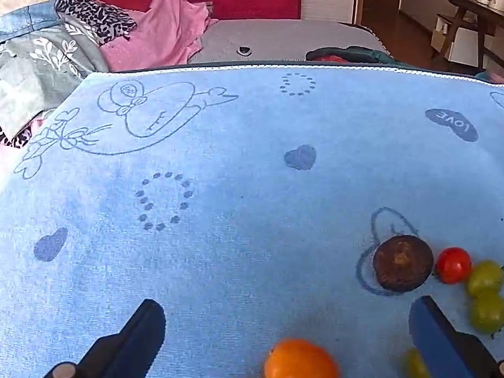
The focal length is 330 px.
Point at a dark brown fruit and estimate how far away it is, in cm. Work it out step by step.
Pixel: (400, 263)
Opposite edges: (396, 235), (410, 291)
Apparent size = sqrt((410 - 396)^2 + (291 - 235)^2) = 58 px
Physical size ≈ 3.9 cm
Depth = focal length * physical size / apparent size = 330 * 3.9 / 58 = 22.2 cm
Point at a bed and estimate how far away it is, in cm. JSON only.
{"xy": [269, 40], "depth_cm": 161.8}
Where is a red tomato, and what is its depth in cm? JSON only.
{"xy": [453, 263], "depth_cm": 21.3}
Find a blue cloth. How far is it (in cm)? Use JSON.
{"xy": [237, 204], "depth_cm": 26.5}
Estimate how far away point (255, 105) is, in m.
0.37
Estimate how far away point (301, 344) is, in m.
0.17
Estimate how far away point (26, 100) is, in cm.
63.8
